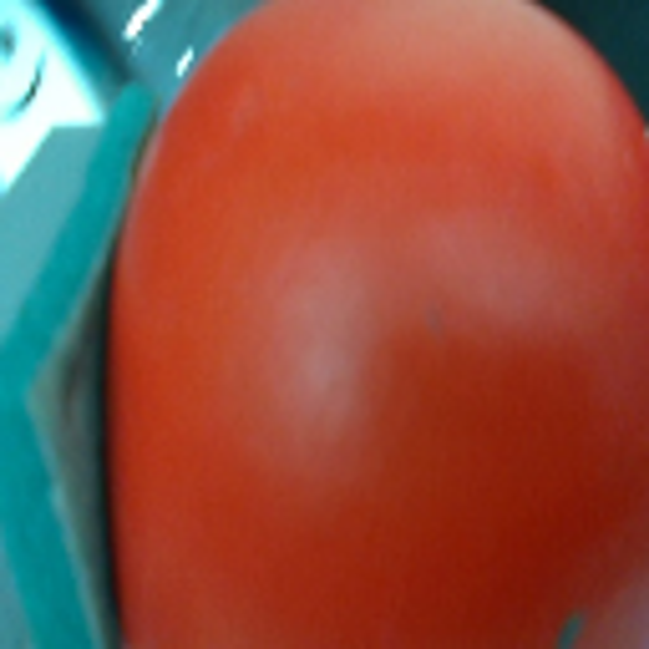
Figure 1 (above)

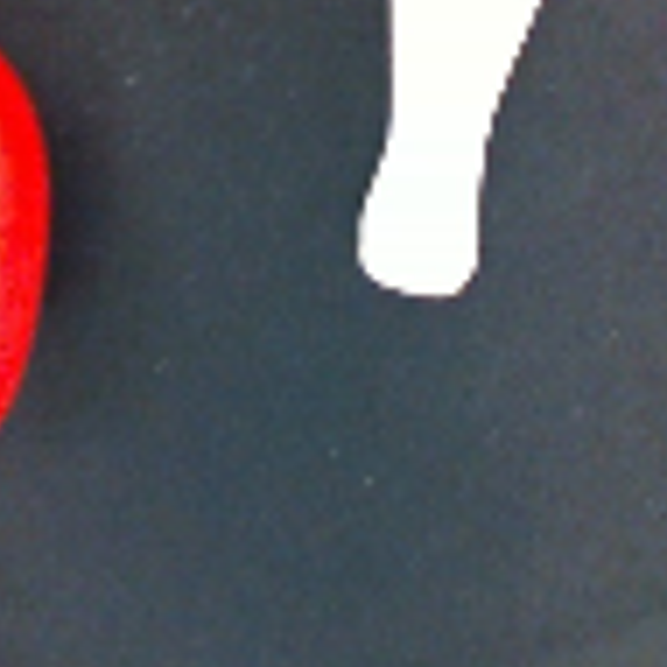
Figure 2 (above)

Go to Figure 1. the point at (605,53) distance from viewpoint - 18 cm
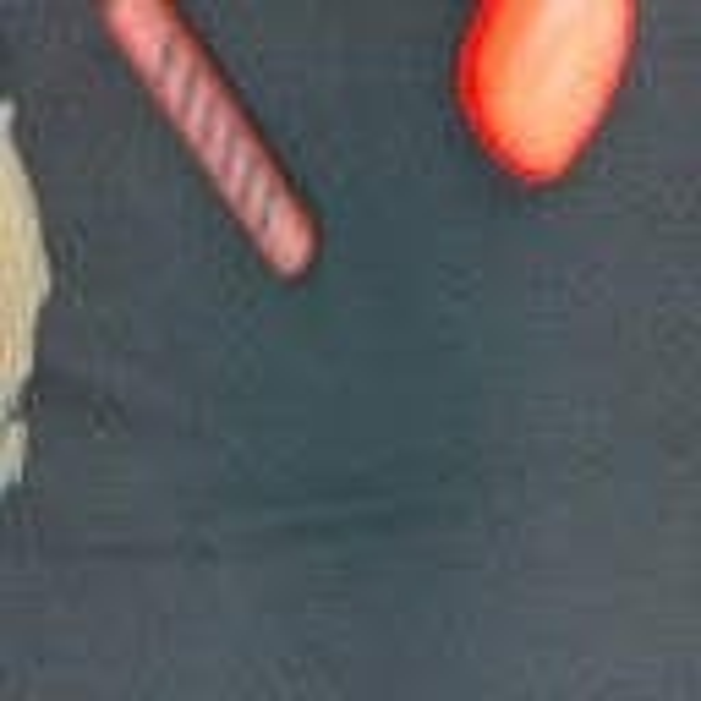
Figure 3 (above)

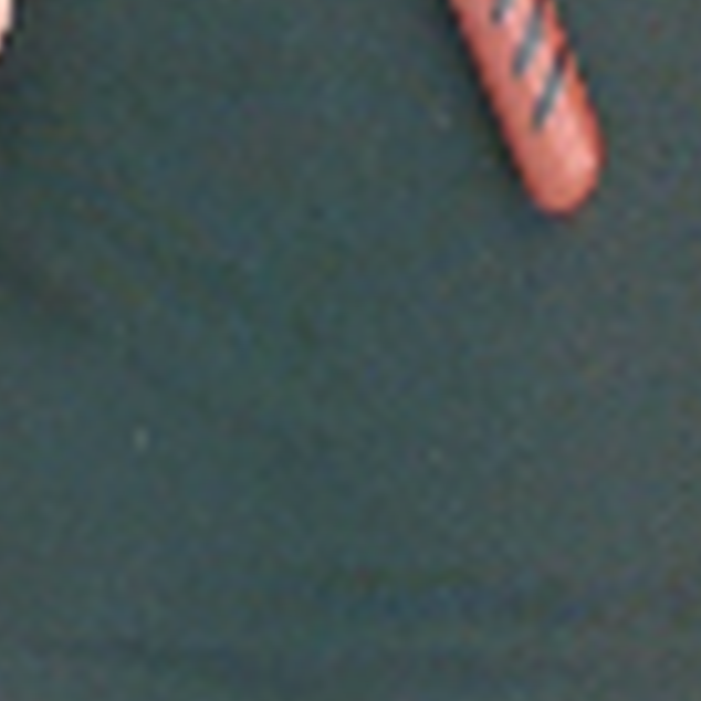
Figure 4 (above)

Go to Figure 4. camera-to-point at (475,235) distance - 32 cm
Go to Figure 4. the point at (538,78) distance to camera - 30 cm
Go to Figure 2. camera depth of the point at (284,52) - 18 cm
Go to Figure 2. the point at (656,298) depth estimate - 19 cm
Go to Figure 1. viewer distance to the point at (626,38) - 18 cm
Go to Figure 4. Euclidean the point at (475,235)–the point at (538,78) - 4 cm
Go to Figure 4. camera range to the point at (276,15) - 30 cm
